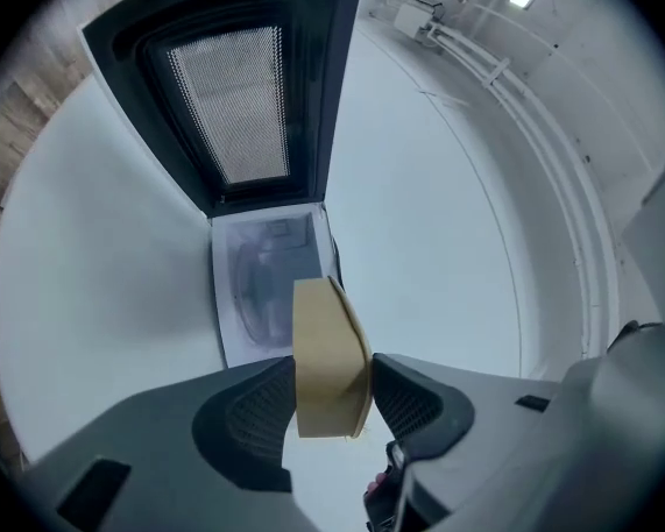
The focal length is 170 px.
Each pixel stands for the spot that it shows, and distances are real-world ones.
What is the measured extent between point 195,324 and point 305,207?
31.6 centimetres

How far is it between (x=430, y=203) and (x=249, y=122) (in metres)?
0.94

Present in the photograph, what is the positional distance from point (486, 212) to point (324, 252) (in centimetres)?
124.1

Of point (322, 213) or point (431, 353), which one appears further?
point (431, 353)

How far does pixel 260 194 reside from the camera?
314 millimetres

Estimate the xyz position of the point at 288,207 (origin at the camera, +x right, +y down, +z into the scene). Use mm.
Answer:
(-93, -123, 355)

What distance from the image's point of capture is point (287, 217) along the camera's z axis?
372 mm

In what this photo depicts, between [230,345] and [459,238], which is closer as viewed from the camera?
[230,345]

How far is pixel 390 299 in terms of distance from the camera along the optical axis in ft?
2.38

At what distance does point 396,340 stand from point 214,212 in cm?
77.5

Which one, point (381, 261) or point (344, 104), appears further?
point (344, 104)

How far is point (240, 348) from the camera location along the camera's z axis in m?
0.32

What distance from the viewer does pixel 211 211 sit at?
31.5cm

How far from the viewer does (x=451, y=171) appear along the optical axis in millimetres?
940

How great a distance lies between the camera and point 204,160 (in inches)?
8.57

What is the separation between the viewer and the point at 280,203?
1.108 feet

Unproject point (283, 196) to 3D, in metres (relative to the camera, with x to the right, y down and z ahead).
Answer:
(-0.096, -0.137, 0.325)

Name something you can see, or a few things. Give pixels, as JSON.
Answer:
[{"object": "door", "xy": [238, 94]}, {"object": "container", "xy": [327, 359]}]
